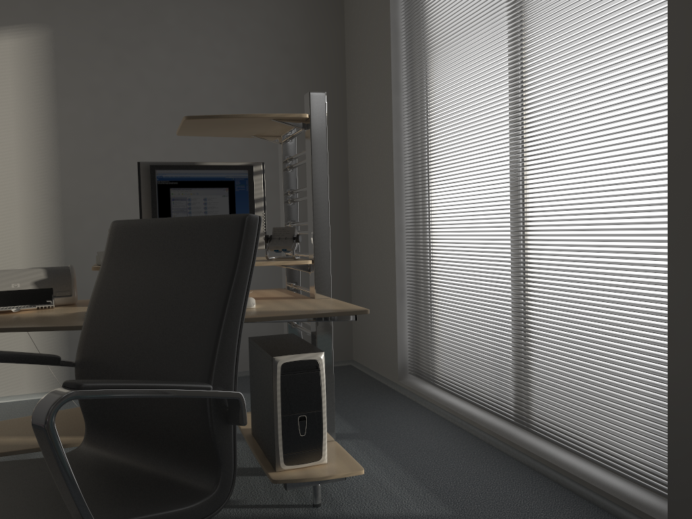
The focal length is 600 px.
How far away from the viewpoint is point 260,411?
239 centimetres

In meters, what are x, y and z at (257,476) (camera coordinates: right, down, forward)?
(-0.37, 0.90, 2.48)

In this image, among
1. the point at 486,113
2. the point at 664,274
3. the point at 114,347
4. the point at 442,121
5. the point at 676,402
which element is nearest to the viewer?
the point at 114,347

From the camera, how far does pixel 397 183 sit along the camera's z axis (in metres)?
3.71

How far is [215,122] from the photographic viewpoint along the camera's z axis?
244 centimetres

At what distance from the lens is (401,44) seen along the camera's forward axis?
3.69m

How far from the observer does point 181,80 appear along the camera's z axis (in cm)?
402

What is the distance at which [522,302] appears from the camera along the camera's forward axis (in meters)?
2.65

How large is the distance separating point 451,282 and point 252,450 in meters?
1.41

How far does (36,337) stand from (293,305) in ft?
7.78

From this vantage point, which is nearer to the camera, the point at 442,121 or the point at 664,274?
the point at 664,274

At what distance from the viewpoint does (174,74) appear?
400 cm

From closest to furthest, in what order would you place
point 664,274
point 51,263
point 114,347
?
point 114,347 → point 664,274 → point 51,263

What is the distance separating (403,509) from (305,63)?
3.20 meters

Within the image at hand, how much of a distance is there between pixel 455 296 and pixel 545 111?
3.43 ft

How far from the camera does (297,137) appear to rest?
14.1ft

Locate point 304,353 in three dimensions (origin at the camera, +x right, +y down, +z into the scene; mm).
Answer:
(-152, 345, 2191)

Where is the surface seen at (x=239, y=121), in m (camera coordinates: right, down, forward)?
(-0.43, -0.56, 2.43)

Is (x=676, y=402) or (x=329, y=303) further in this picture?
(x=329, y=303)

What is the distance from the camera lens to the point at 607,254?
2327mm

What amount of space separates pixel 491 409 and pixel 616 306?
0.98 metres

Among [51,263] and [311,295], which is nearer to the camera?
[311,295]

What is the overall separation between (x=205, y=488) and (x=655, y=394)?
155cm
